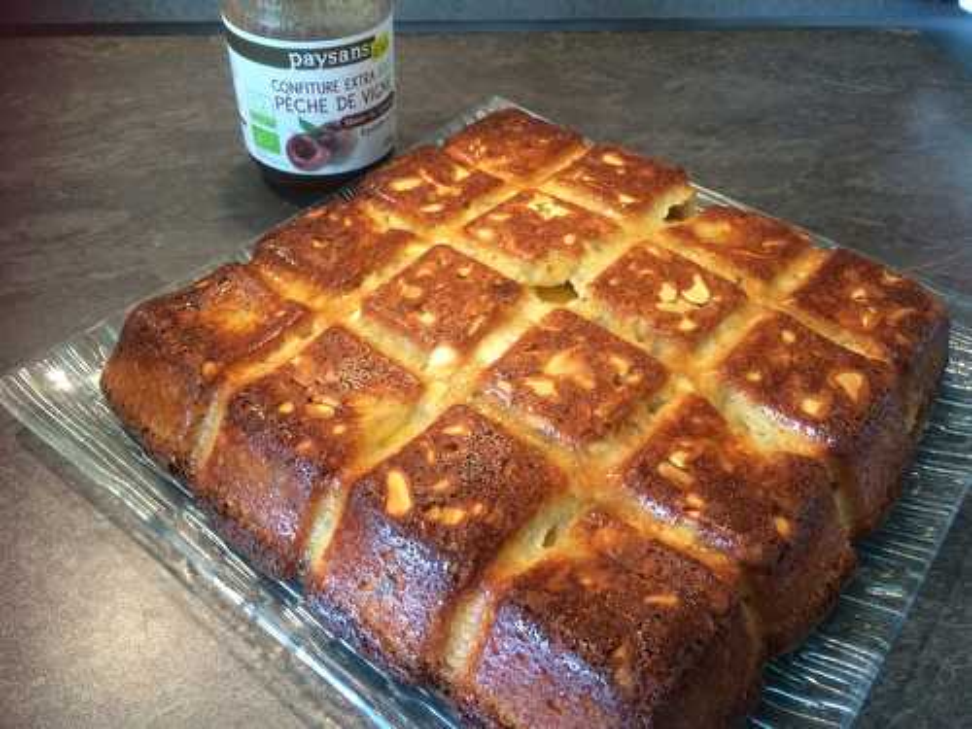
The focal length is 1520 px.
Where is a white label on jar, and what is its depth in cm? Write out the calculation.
Location: (315, 100)
Edge pixels: (234, 86), (393, 111)
Apparent size = sqrt((393 - 234)**2 + (111 - 86)**2) = 161 px
True size ~ 6.9 cm
Distance = focal length * true size / apparent size = 1520 * 6.9 / 161 = 65.1 cm
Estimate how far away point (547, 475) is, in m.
0.522
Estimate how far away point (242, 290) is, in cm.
58.4
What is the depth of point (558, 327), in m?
0.565
